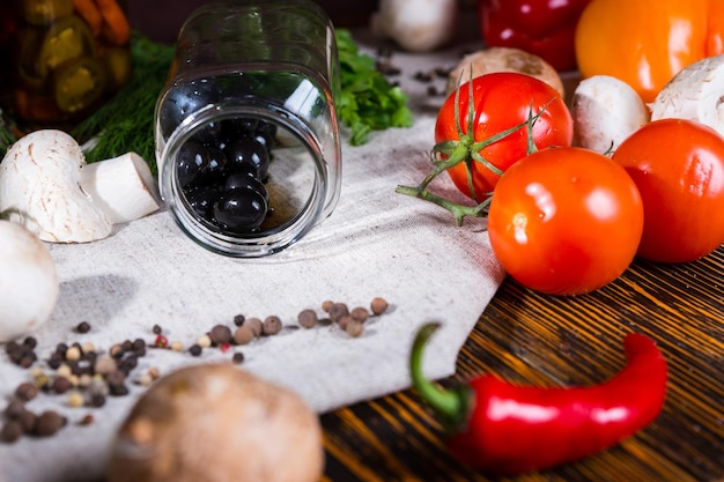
(1) Is the distance from the camera to the red chili pepper at [544, 412] smaller than the distance from the camera to the white mushroom at [606, 112]?
Solution: yes
(2) From the camera, how far is the green parsley at [367, 94]?
Solution: 610 mm
(3) From this vantage point, how far off is the red tomato at [566, 221]?
Solution: 472 mm
(4) Tell me the distance from the camera to the point at [36, 194].
Solution: 505 mm
(5) Let me check the distance from the red chili pepper at [544, 412] to the green parsley at [367, 94].
Solution: 230 mm
(6) Estimate depth: the point at [147, 317].
Solution: 479 mm
(7) What's the camera depth reading for the point at [292, 234]?
Solution: 511 mm
